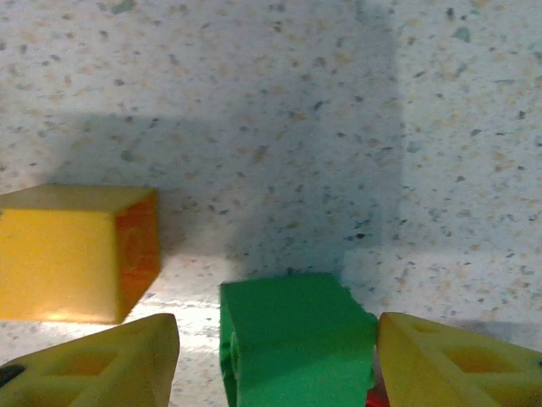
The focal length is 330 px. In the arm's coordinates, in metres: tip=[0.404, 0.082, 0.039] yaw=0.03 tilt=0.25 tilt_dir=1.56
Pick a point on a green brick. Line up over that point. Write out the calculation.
Green brick: pixel (292, 339)
Going straight down, the gripper lands at: (277, 330)
Error right in the image ~ 0.004 m
Error up in the image ~ 0.003 m
Image right, in the arm's axes = (cos(yaw), sin(yaw)) = (cos(0.03), sin(0.03)) = (1.000, 0.030)
Image up, in the arm's axes = (-sin(yaw), cos(yaw)) = (-0.030, 1.000)
Move = error right * image right + error up * image up = 0.004 * (1.000, 0.030) + 0.003 * (-0.030, 1.000) = (0.004, 0.003) m
Target = tip + move = (0.404, 0.082) + (0.004, 0.003) = (0.408, 0.085) m
Length of the move = sqrt(0.004**2 + 0.003**2) = 0.005 m
Lined up already (within 0.02 m)? 0.005 < 0.02, so yes
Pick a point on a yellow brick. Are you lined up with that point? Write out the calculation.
Yellow brick: pixel (68, 250)
Going straight down, the gripper lands at: (277, 330)
Error right in the image ~ -0.051 m
Error up in the image ~ 0.027 m
Image right, in the arm's axes = (cos(yaw), sin(yaw)) = (cos(0.03), sin(0.03)) = (1.000, 0.030)
Image up, in the arm's axes = (-sin(yaw), cos(yaw)) = (-0.030, 1.000)
Move = error right * image right + error up * image up = -0.051 * (1.000, 0.030) + 0.027 * (-0.030, 1.000) = (-0.052, 0.025) m
Target = tip + move = (0.404, 0.082) + (-0.052, 0.025) = (0.352, 0.107) m
Length of the move = sqrt((-0.052)**2 + 0.025**2) = 0.058 m
Lined up (within 0.02 m)? 0.058 >= 0.02, so no
